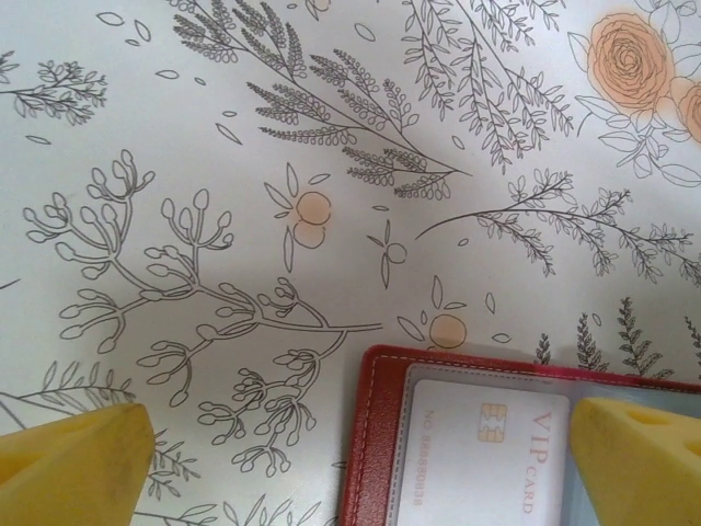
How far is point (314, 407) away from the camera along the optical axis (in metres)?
0.13

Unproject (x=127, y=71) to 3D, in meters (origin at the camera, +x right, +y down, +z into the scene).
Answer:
(-0.065, -0.055, 0.121)

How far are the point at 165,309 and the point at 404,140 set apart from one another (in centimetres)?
9.0

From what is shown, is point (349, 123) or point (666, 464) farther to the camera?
point (349, 123)

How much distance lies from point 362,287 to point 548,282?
0.220ft

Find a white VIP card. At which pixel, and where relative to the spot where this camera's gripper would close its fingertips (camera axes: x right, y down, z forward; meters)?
[482, 460], offset (0.038, 0.026, 0.037)

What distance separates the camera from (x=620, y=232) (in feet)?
0.52

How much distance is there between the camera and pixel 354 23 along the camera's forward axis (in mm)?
139

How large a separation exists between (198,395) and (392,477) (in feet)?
0.20

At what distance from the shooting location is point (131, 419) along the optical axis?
8.7cm

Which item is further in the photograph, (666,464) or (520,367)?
(520,367)

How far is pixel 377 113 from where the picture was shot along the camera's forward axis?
13.8 centimetres

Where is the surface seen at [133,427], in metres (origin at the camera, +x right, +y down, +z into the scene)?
(-0.046, 0.034, 0.087)

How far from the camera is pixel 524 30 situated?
6.07 inches

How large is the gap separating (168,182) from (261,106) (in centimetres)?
3.6

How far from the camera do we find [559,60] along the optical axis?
0.16 m

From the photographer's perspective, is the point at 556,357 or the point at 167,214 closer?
the point at 167,214

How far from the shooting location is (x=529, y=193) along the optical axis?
0.489 feet
